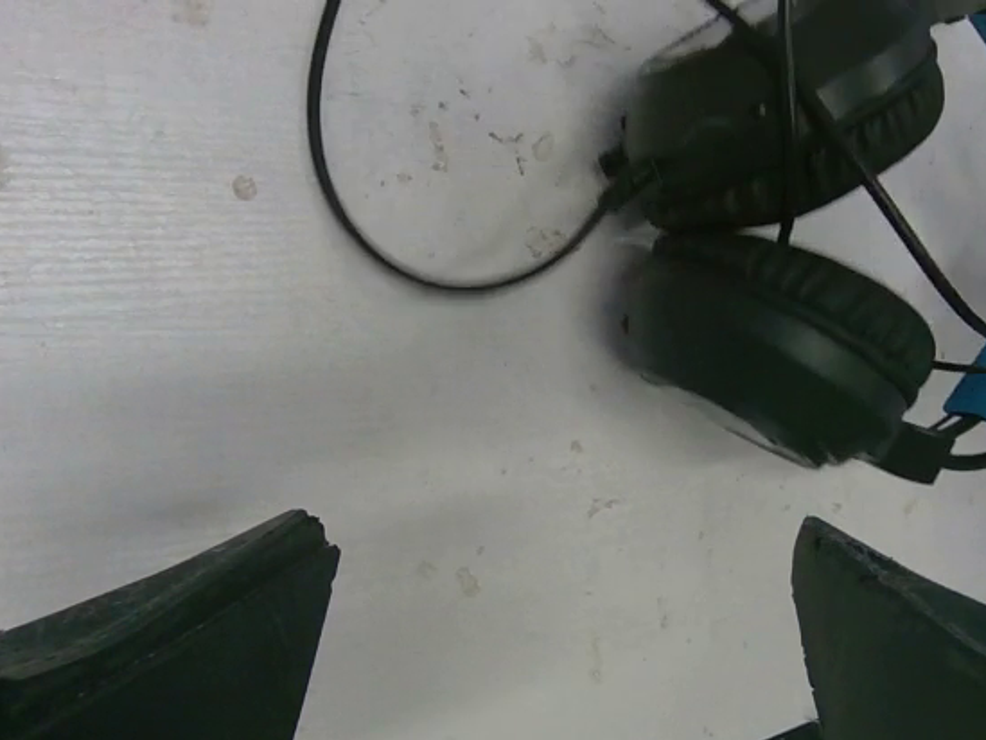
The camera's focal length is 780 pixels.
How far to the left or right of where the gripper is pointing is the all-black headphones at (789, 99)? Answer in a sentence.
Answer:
With respect to the gripper tips, the lateral displacement of the all-black headphones at (789, 99) is 6.1 cm to the right.
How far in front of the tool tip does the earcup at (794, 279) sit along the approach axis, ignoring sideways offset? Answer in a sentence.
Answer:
The fingertips would draw level with the earcup at (794, 279) after a forward move of 10.2 cm.
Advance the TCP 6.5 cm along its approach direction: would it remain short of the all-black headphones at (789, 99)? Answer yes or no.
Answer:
Yes
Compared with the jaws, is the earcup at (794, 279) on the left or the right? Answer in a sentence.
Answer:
Horizontally, the earcup at (794, 279) is offset from the gripper to the right.
